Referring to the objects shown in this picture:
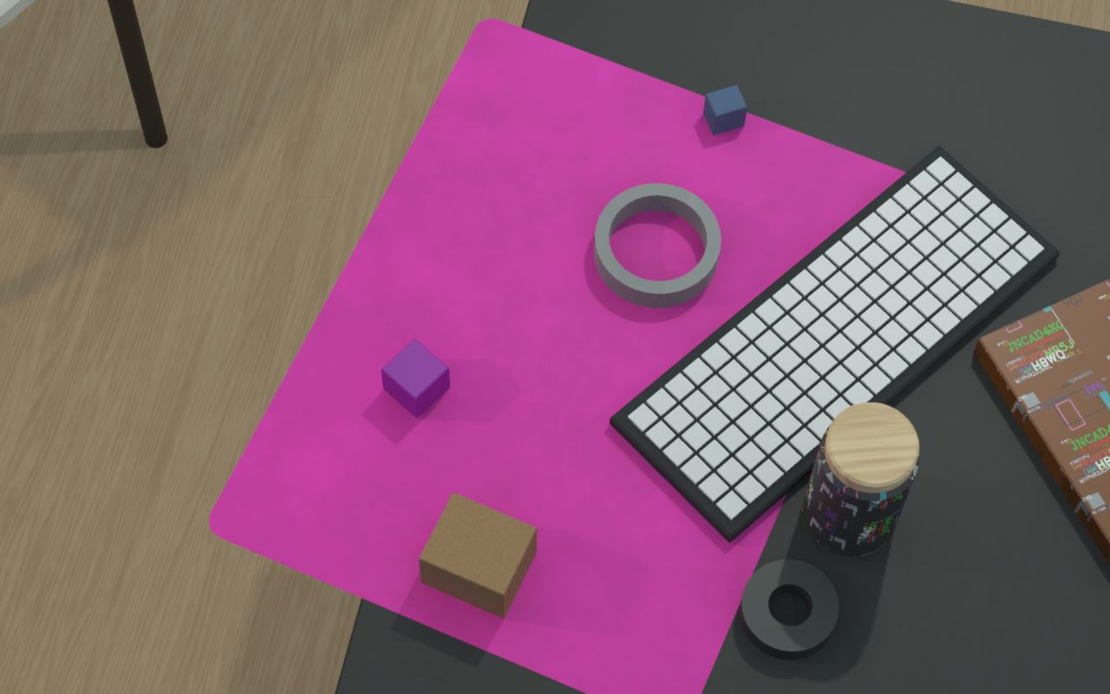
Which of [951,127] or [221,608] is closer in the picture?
[951,127]

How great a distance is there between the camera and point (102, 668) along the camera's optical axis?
8.530 ft

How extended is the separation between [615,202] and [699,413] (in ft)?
0.615

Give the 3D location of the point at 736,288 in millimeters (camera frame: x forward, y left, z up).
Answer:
(1811, -141, 45)

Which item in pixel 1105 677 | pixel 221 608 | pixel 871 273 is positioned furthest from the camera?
pixel 221 608

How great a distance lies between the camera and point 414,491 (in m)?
1.731

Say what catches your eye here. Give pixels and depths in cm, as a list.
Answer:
- keyboard [832, 340]: 177.3 cm

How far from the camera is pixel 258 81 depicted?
2.947 metres

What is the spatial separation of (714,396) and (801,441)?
2.92 inches

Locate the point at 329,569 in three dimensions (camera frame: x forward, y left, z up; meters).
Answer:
(1.703, 0.165, -0.162)

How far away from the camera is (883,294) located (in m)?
1.795

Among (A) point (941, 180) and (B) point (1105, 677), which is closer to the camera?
(B) point (1105, 677)

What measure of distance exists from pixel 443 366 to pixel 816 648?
344 mm

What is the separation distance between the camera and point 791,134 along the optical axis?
187.4 cm

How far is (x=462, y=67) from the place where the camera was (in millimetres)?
1898

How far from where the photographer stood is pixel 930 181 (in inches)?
72.32

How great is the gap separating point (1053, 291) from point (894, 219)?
5.32 inches

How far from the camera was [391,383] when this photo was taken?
68.52 inches
